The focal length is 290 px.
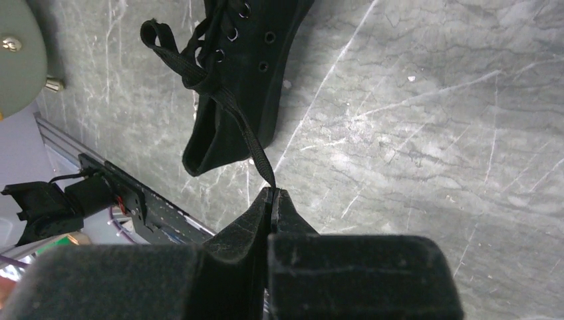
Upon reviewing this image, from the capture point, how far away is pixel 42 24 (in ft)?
1.489

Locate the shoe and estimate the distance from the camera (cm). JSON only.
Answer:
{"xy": [229, 80], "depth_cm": 19.5}

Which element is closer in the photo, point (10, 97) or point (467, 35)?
point (467, 35)

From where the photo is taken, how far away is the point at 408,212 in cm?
22.2

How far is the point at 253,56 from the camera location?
0.620 ft

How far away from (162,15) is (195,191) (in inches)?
8.24

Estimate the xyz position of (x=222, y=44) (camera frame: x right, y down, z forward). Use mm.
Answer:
(-42, -75, 188)

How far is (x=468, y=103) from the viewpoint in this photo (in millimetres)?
174

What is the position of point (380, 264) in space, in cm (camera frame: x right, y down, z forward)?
(1.1, 1.2, 3.3)

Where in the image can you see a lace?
[243, 130]

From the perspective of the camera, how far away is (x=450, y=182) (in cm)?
19.7

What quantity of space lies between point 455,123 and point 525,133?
3.6cm

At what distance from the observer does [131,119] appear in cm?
40.8

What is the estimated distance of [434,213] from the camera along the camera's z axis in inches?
8.29

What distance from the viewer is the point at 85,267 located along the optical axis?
0.033 meters

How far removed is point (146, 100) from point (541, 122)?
38.7 centimetres

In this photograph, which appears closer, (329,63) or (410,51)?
(410,51)

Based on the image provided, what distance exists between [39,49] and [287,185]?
0.448 metres

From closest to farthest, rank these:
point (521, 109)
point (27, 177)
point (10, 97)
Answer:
point (521, 109) → point (10, 97) → point (27, 177)
